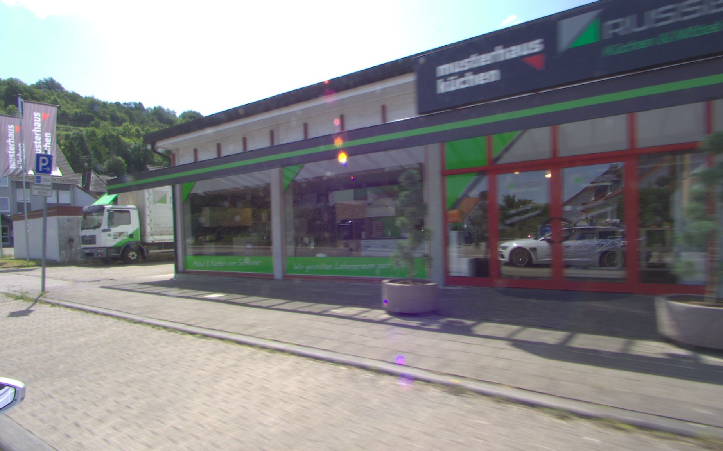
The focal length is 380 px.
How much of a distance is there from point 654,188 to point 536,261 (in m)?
3.79

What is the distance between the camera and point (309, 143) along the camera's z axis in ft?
23.0

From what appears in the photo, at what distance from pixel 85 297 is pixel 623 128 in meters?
10.3

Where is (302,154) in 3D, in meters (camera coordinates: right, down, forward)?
(-1.09, -1.27, 7.13)

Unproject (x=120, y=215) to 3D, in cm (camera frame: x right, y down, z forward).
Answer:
(-1144, -45, 1837)

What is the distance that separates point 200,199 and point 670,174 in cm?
1355

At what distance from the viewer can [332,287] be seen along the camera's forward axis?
868 centimetres

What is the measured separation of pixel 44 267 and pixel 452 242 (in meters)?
16.4

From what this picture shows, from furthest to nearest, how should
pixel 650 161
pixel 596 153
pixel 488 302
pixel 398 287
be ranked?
pixel 650 161 > pixel 596 153 > pixel 488 302 > pixel 398 287

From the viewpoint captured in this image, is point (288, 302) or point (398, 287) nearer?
point (398, 287)

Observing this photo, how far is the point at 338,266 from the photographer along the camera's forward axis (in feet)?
30.6

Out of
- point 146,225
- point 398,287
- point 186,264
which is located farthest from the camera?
point 146,225

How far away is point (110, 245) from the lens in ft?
54.2

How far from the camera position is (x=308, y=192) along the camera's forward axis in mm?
13694

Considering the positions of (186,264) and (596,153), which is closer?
(596,153)

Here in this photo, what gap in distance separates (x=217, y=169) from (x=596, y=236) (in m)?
9.71

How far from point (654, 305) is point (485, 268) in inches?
149

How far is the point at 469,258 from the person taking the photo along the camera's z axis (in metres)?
7.70

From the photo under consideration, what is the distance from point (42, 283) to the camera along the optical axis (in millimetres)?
10290

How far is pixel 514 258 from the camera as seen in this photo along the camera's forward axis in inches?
500

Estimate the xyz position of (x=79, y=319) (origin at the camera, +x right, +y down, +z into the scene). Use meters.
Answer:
(-4.59, 1.47, 6.26)

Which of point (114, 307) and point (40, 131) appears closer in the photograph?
point (114, 307)

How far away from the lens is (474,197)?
11448 millimetres
